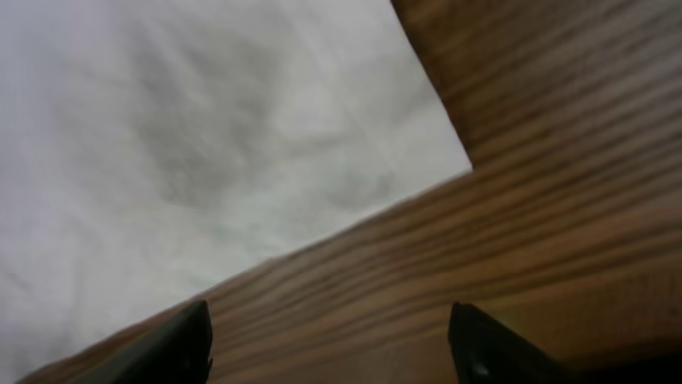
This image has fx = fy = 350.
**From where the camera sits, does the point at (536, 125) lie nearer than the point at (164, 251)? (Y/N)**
Y

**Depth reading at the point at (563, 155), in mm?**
~119 millimetres

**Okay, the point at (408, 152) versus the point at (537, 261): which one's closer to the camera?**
the point at (408, 152)

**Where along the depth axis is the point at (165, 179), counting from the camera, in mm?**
~135 millimetres

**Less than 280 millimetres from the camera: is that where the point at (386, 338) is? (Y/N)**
Y

